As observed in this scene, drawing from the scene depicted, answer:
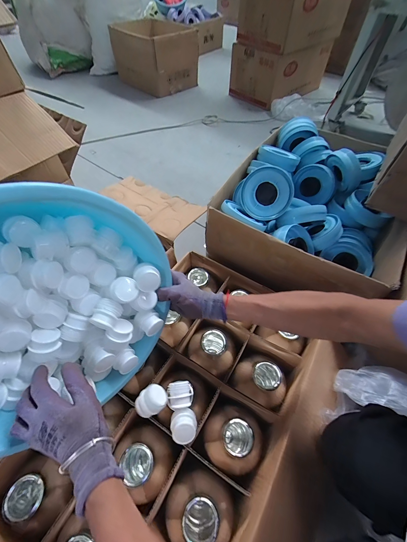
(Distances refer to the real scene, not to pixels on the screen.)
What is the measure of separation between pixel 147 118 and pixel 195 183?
37.70 inches

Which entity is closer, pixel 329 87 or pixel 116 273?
pixel 116 273

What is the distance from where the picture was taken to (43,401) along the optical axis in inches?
11.74

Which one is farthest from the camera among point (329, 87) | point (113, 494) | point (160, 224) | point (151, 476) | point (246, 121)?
point (329, 87)

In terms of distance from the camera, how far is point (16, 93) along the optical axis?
575 millimetres

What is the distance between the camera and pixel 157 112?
1.670 m

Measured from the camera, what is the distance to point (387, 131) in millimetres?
1522

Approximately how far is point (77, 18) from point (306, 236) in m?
2.573

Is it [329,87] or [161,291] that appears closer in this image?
[161,291]

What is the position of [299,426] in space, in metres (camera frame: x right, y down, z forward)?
(0.165, 0.268, 0.407)

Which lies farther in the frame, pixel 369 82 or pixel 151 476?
pixel 369 82

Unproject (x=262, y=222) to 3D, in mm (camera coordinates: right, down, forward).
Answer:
(156, -128, 622)

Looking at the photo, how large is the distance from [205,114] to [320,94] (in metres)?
1.004

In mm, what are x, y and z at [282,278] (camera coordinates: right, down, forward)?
(196, 19, 583)

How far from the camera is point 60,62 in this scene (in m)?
1.924

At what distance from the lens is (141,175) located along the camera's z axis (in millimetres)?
1284

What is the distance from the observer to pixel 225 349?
1.713 ft

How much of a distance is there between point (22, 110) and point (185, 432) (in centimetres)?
80.1

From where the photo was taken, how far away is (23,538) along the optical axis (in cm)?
37.0

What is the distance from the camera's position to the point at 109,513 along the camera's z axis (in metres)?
0.224

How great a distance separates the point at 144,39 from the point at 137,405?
2011mm

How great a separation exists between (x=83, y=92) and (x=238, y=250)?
82.81 inches

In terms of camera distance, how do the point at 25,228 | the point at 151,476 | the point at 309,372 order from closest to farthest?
the point at 25,228
the point at 151,476
the point at 309,372
